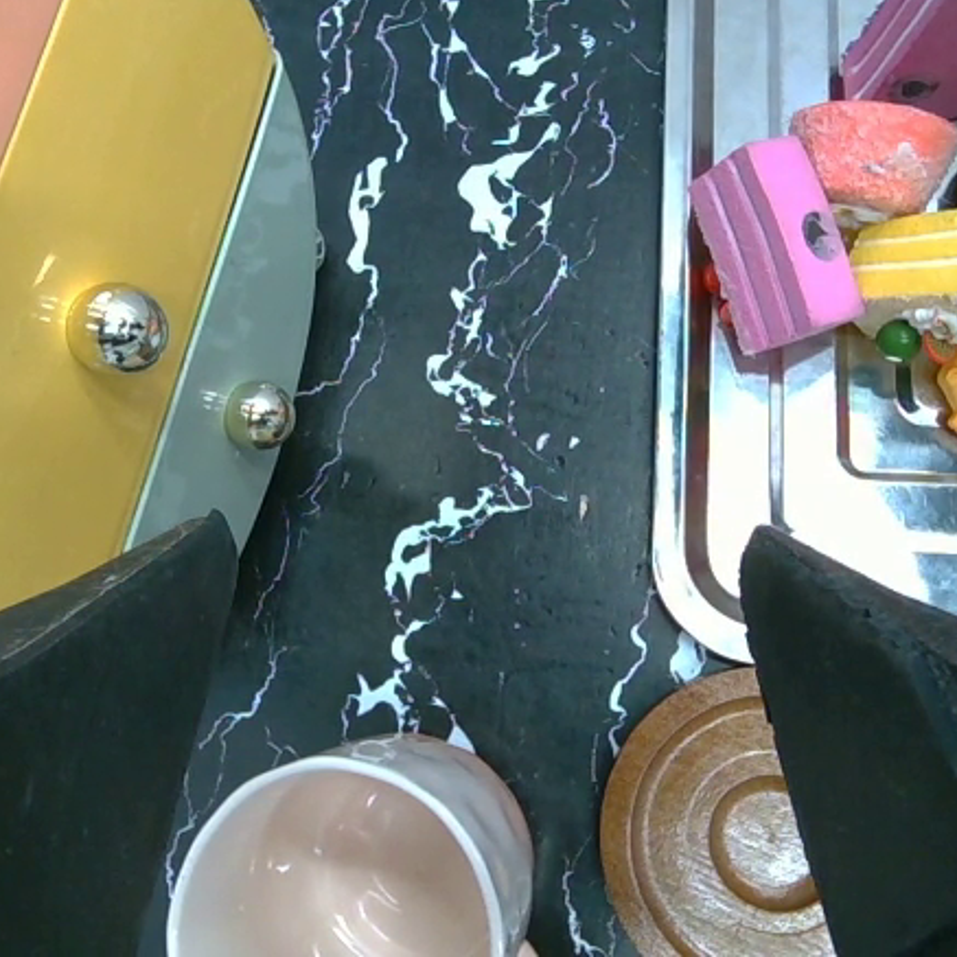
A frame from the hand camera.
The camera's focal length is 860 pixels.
(1) relative to the silver steel tray at pixel (798,441), is the pink sweet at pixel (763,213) down or up in the photo
Solution: up
(2) Is the pink sweet too wide to be grasped by fingers that can open only to 80 mm?
Solution: no
(3) To be horizontally centred in the wrist-camera photo, does the pink sweet need to move right or left?
Solution: left
